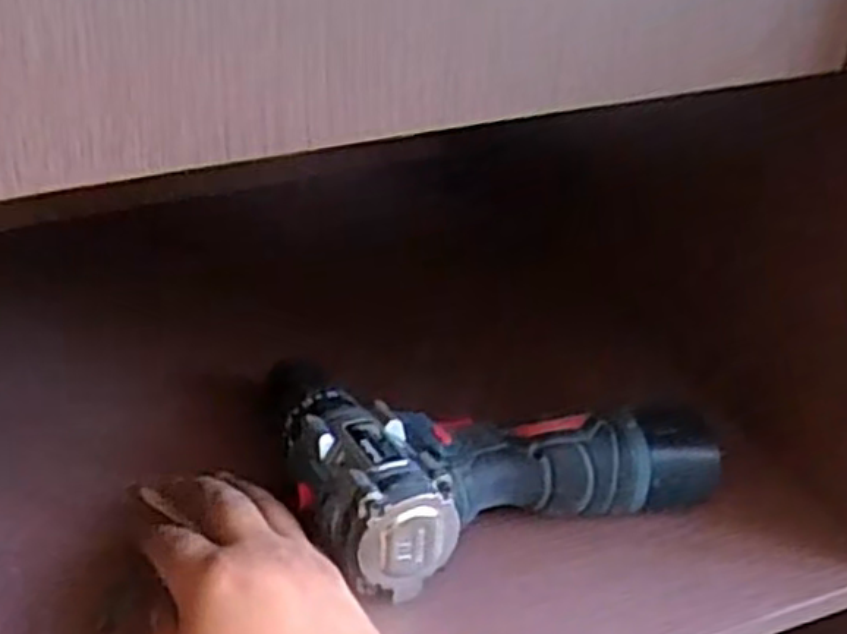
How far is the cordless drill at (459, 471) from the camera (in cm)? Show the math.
Endpoints: (279, 426), (718, 482)
Real span ≈ 22.8 cm
Span in the image = √((718 - 279)² + (482 - 426)²) = 443 px
Focal length ≈ 950 px
Distance from the camera = focal length · real span / span in the image = 950 · 22.8 / 443 = 48.9 cm
